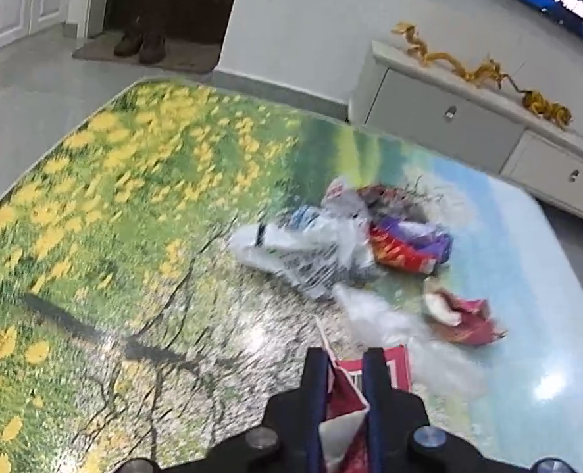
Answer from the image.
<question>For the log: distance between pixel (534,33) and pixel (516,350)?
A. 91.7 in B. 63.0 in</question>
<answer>B</answer>
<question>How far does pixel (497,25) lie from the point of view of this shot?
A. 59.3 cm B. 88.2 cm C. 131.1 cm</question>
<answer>C</answer>
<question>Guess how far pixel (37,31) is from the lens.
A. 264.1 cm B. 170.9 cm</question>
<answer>B</answer>
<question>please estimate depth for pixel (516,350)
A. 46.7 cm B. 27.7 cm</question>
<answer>B</answer>
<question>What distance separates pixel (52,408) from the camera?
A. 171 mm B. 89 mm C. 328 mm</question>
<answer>A</answer>
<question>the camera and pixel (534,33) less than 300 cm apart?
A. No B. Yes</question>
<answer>B</answer>
